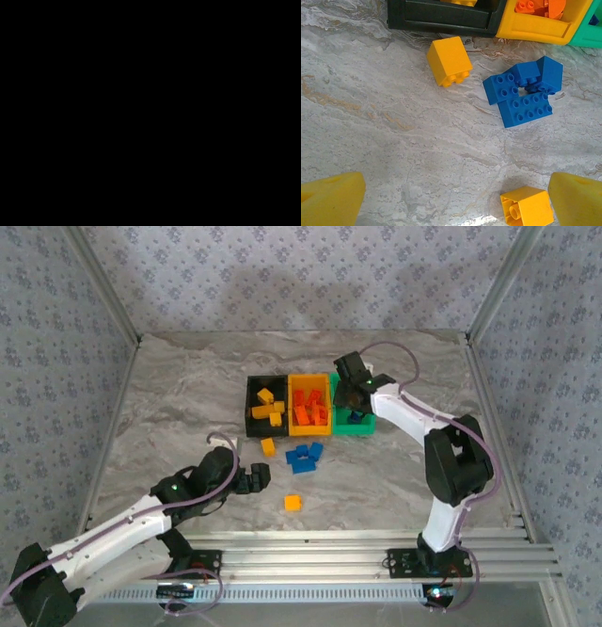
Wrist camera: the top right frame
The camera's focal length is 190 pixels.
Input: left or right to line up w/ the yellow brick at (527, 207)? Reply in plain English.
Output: To bring the tool in line with the yellow brick at (527, 207), nudge it right.
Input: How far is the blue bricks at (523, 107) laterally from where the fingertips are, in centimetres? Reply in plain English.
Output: Measured left/right from the fingertips, the blue bricks at (523, 107) sits 8.1 centimetres to the right.
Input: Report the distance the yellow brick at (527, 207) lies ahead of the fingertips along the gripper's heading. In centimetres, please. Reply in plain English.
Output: In the pointing direction, the distance still to close between the jaws and the yellow brick at (527, 207) is 5.5 centimetres.
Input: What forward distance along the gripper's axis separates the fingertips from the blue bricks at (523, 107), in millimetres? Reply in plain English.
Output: The forward distance from the fingertips along the gripper's axis to the blue bricks at (523, 107) is 133 millimetres.
